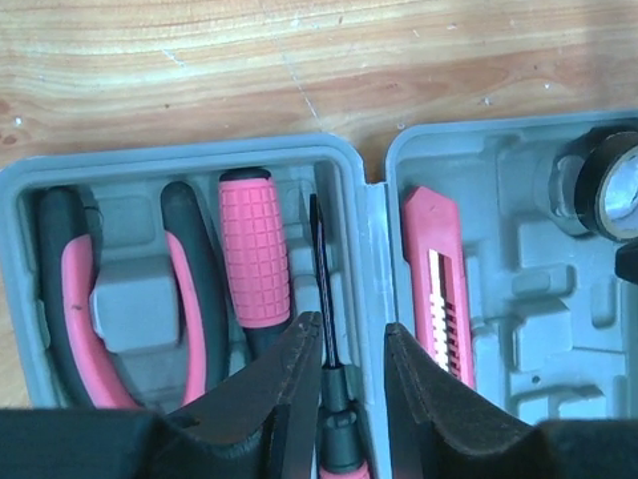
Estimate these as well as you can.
more distant of the point at 590,330 / the point at 180,277	The point at 590,330.
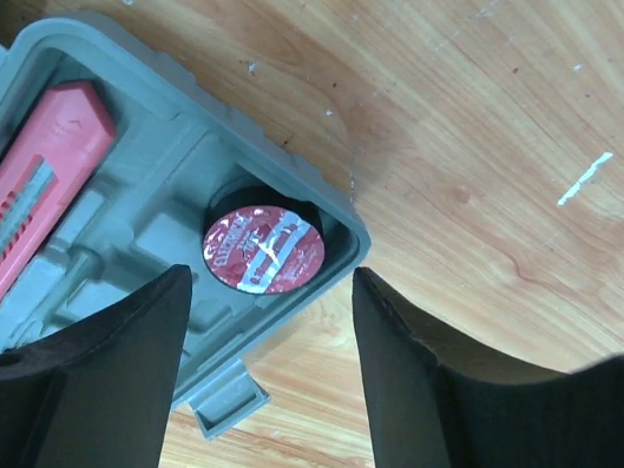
more distant of the point at 596,5 / the point at 98,272	The point at 98,272.
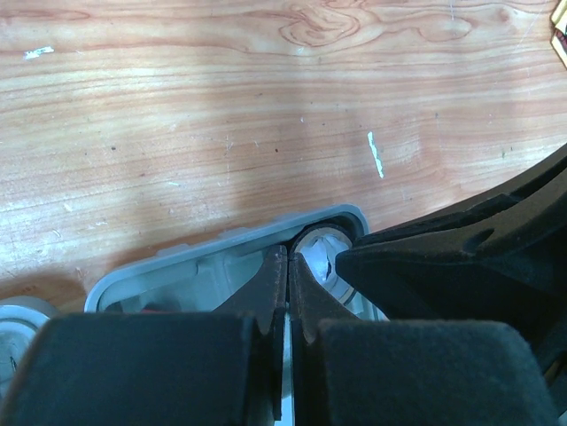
more distant of the point at 478,31 / the point at 306,176	The point at 478,31.
